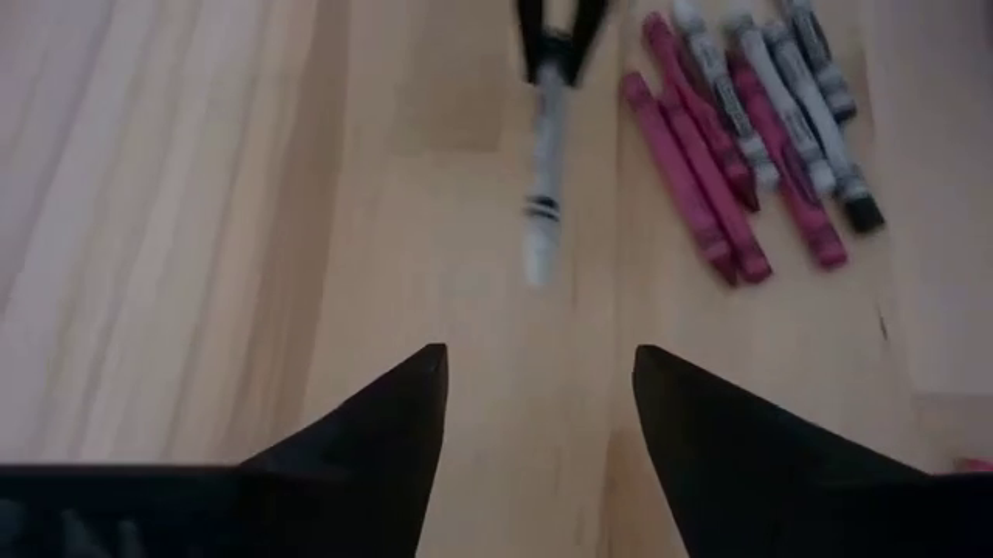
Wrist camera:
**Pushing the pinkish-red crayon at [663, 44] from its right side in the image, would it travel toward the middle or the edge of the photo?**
the middle

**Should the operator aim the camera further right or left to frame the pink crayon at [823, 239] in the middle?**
right

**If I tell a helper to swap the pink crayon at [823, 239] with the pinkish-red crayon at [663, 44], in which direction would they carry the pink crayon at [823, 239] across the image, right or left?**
left

